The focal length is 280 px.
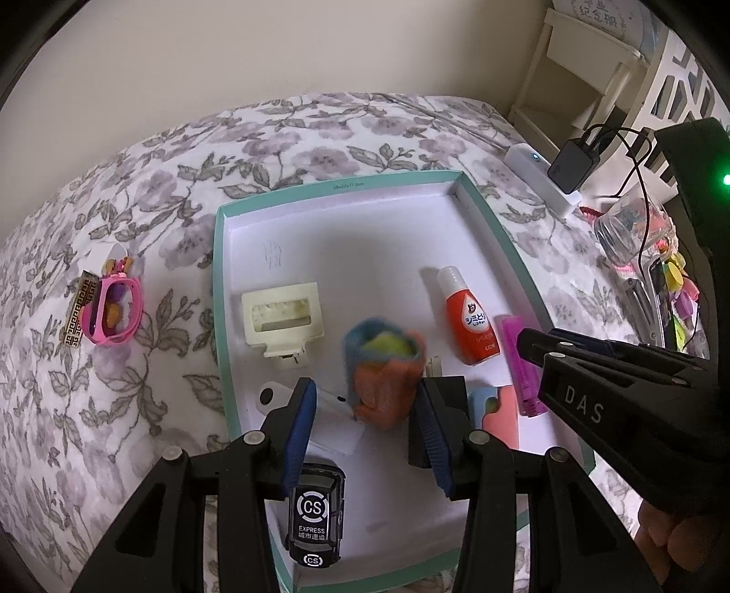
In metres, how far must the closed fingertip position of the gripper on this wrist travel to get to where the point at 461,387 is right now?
0.06

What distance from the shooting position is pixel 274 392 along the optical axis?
13.5cm

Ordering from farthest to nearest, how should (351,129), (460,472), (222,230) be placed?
(351,129) → (222,230) → (460,472)

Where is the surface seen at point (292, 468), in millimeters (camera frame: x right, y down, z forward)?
(-21, 45, 72)

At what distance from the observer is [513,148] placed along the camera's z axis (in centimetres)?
28.4

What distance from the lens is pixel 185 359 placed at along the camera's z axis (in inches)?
7.04

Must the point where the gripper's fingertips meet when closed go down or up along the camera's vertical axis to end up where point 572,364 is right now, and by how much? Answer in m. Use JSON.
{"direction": "up", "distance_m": 0.018}

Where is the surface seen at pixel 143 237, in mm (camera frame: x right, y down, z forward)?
(-231, -79, 219)

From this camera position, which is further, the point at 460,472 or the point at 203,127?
the point at 203,127

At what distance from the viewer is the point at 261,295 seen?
16.8 centimetres

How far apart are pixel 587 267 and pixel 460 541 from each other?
30.5cm

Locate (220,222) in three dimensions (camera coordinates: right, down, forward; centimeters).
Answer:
(-11.6, -7.4, 19.8)

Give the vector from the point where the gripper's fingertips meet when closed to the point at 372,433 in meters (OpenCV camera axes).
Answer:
(0.006, 0.042, 0.038)

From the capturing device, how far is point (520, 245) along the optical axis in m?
0.25

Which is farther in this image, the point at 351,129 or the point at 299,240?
the point at 351,129

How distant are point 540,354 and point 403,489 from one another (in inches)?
4.61

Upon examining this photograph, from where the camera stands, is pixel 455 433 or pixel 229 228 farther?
pixel 229 228

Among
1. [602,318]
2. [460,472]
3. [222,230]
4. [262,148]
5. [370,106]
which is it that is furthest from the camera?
[370,106]

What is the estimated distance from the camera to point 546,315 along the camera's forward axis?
0.18 metres

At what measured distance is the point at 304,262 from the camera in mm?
215

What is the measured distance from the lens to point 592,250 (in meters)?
0.26

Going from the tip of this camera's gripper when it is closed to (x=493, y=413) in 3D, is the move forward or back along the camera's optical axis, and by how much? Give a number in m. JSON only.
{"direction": "forward", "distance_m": 0.026}

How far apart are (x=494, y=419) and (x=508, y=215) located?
0.22m

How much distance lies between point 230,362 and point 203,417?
0.162 ft

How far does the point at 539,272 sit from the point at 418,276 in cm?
13.1

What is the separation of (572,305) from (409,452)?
0.695 feet

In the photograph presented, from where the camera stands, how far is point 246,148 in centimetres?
27.6
